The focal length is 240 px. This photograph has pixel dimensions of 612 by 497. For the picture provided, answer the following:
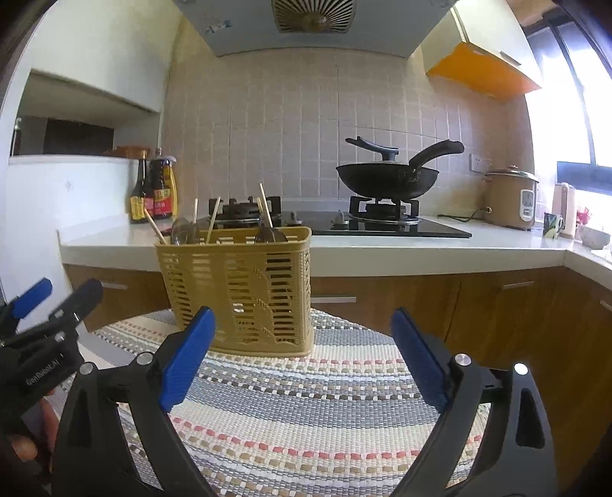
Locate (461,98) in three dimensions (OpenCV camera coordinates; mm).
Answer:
(768, -738, 779)

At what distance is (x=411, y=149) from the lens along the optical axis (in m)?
0.868

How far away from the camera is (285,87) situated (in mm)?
814

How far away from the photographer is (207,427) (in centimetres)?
15.9

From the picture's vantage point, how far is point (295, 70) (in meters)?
0.790

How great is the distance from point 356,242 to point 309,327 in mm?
174

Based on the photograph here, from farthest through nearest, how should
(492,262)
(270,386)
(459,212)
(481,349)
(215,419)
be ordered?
(459,212) → (481,349) → (492,262) → (270,386) → (215,419)

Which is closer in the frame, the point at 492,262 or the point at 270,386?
the point at 270,386

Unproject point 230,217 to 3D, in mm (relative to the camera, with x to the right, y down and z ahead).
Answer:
(-212, -90, 638)

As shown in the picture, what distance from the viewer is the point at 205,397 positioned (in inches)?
7.72

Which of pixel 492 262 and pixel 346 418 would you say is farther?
pixel 492 262

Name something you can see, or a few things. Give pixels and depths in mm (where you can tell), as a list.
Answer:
- gas hob [344,221]: 484 mm
- black wok [386,177]: 540 mm
- rice cooker [510,198]

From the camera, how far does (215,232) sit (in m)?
0.302

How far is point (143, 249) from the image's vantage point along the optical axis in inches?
14.58

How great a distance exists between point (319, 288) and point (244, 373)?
0.195 metres

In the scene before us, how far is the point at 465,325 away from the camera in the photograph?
42.3 cm

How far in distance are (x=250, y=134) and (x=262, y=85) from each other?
23.4 cm

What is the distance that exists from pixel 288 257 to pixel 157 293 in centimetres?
35.0
